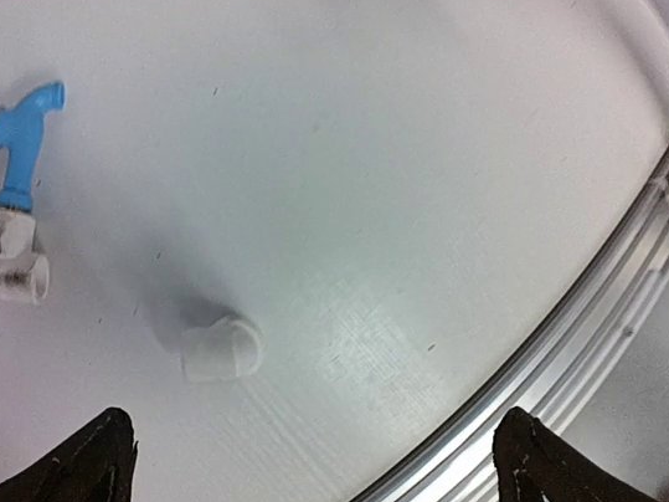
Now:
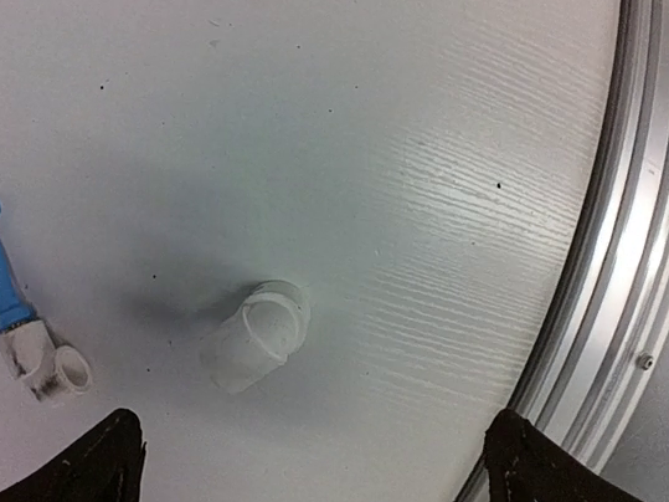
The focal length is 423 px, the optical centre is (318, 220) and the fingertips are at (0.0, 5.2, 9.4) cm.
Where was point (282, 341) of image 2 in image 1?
[248, 365]
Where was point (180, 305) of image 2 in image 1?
[164, 290]
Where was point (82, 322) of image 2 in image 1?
[67, 246]
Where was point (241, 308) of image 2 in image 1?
[226, 326]
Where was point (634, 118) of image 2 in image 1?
[538, 360]
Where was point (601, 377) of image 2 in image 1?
out of view
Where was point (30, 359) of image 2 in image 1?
[11, 245]
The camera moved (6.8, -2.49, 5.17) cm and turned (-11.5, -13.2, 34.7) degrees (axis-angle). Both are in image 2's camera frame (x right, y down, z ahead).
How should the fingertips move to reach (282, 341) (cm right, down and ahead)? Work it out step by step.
Same point in image 1: (248, 365)
Lens distortion: small
Corrected for the turn = (248, 365) rotated by (11.5, 13.2, -34.7) degrees = (408, 265)
Parallax in x = 408 - 282 = 126 px
Pixels from centre = 408 - 318 = 90 px
Depth = (focal length × move right - pixels from centre × move ahead) / parallax = (423 × 6.8 - 90 × 5.17) / 126 = (2876.4 - 465.3) / 126 = 2411.1 / 126 = 19.1 cm
Right of the camera = (x - centre x) × depth / focal length = (282 - 318) × 19.1 / 423 = -1.6 cm
Down from the camera = (y - centre y) × depth / focal length = (341 - 220) × 19.1 / 423 = 5.5 cm
Offset = (right, down, depth) - fingertips = (-1.6, 5.5, 19.1) - (0.0, 5.2, 9.4) = (-1.6, 0.3, 9.7) cm
Between the fingers? no
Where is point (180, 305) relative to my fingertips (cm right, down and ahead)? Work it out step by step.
Same point in image 1: (164, 290)
Lens distortion: small
Corrected for the turn = (164, 290) rotated by (11.5, 13.2, -34.7) degrees = (302, 250)
Parallax in x = 302 - 180 = 122 px
Pixels from centre = 302 - 318 = -16 px
Depth = (focal length × move right - pixels from centre × move ahead) / parallax = (423 × 6.8 - (-16) × 5.17) / 122 = (2876.4 - (-82.72)) / 122 = 2959.12 / 122 = 24.3 cm
Right of the camera ≈ -8.3 cm
Down from the camera ≈ 5.1 cm
Offset = (right, down, depth) - fingertips = (-8.3, 5.1, 24.3) - (0.0, 5.2, 9.4) = (-8.3, -0.1, 14.9) cm
Between the fingers? no
